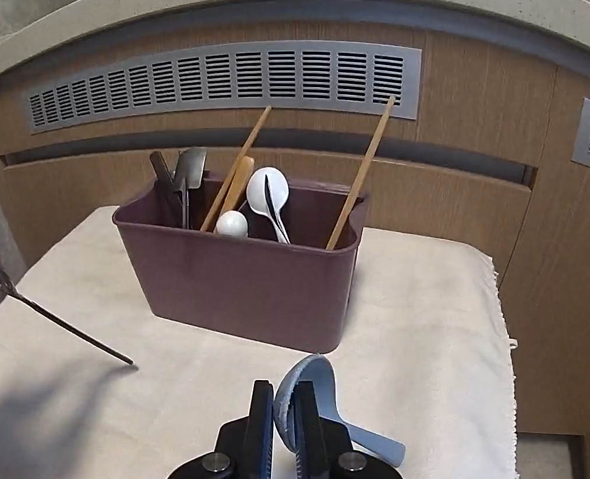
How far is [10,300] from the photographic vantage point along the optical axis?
332 millimetres

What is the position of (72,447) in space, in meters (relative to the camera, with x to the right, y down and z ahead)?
(-0.164, 0.146, 0.192)

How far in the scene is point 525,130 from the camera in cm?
32.5

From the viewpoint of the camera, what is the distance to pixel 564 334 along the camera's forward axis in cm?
43.2

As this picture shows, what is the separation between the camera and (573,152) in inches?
12.35

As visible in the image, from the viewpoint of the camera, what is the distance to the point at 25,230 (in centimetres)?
61.5

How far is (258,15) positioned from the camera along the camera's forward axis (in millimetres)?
336

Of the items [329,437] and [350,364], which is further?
[350,364]

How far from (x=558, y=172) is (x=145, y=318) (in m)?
0.474

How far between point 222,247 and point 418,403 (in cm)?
17.6

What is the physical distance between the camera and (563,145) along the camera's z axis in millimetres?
316

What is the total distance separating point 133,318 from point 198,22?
1.094 ft

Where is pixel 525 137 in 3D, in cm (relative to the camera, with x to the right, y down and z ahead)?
(25.3, -12.4, 32.8)

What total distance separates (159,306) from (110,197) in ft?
0.994

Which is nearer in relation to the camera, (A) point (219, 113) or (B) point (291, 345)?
(B) point (291, 345)

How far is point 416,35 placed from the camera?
1.021 ft

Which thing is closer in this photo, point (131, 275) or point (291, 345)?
point (291, 345)

